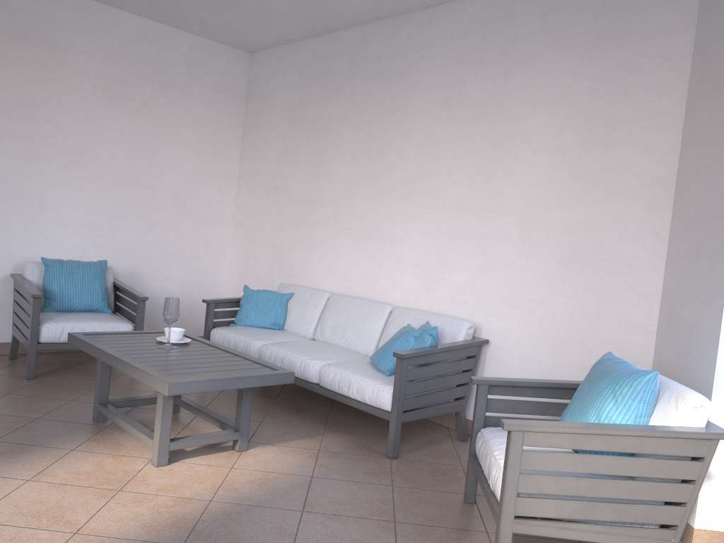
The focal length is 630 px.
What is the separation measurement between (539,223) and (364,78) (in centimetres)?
200

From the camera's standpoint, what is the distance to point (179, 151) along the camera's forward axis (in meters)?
5.75

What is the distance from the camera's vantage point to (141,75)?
543 cm

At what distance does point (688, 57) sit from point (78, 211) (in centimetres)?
453

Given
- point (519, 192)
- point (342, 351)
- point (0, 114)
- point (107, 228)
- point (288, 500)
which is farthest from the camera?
point (107, 228)

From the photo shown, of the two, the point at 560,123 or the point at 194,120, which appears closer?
the point at 560,123

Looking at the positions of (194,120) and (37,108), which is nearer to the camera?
(37,108)

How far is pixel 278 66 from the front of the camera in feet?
19.0

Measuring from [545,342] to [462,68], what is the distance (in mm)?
1918

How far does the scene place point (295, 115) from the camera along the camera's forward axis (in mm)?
5588

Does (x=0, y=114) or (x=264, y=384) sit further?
(x=0, y=114)

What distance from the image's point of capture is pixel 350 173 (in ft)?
16.5

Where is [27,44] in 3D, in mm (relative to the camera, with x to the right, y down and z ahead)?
(-2566, -1737, 4807)

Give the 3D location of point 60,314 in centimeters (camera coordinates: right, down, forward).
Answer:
(-221, 32, 459)

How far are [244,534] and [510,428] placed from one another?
112cm

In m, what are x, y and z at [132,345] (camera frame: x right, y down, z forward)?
(-1.29, 0.42, 3.53)

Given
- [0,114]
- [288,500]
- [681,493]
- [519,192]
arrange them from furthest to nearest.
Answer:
[0,114], [519,192], [288,500], [681,493]

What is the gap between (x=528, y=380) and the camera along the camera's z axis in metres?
2.97

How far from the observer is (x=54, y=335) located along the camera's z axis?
4380mm

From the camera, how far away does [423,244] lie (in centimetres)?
444

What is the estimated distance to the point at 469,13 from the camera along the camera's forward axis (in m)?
4.24

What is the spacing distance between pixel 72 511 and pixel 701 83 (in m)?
3.44

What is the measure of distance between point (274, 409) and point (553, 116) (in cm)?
258
